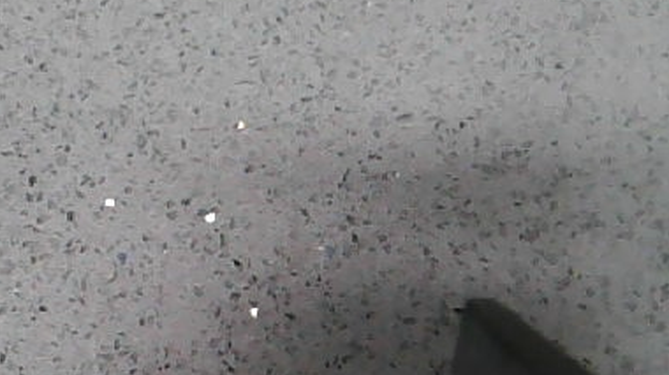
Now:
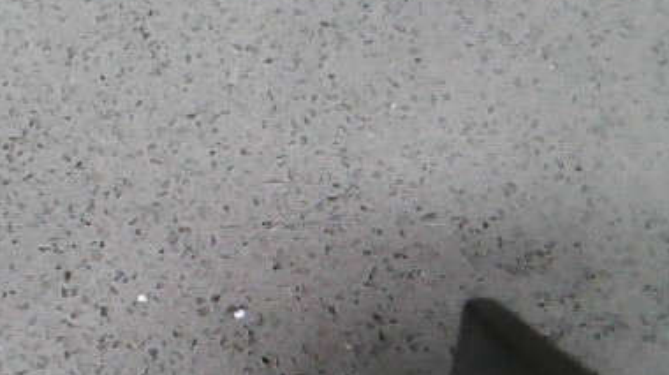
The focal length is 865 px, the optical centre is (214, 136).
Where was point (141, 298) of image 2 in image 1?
[109, 202]
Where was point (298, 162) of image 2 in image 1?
[270, 63]
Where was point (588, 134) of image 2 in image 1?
[570, 31]
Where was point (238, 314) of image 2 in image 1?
[209, 217]
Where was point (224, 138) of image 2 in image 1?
[194, 38]
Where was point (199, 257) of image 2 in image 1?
[169, 161]
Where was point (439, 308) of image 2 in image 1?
[413, 209]
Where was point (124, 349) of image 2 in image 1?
[92, 254]
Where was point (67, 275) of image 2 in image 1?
[32, 180]
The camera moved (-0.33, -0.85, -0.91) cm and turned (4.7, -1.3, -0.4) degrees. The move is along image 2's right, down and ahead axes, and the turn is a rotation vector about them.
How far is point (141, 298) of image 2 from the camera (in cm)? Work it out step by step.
In image 1: (109, 202)
Lens distortion: small
Corrected for the turn = (109, 202) rotated by (-4.7, 1.3, 0.4) degrees = (127, 273)
Disparity in y = 273 - 298 = -25 px
Pixels from centre = 273 - 136 = 137 px
Depth = (focal length × move down - pixels from centre × move ahead) / disparity = (865 × (-0.85) - 137 × (-0.91)) / (-25) = (-735.25 - (-124.67)) / (-25) = -610.58 / (-25) = 24.4 cm
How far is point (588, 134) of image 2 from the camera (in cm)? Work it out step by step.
In image 1: (570, 31)
Lens distortion: small
Corrected for the turn = (570, 31) rotated by (-4.7, 1.3, 0.4) degrees = (591, 104)
Disparity in y = 104 - 134 = -30 px
Pixels from centre = 104 - 136 = -32 px
Depth = (focal length × move down - pixels from centre × move ahead) / disparity = (865 × (-0.85) - (-32) × (-0.91)) / (-30) = (-735.25 - 29.12) / (-30) = -764.37 / (-30) = 25.5 cm
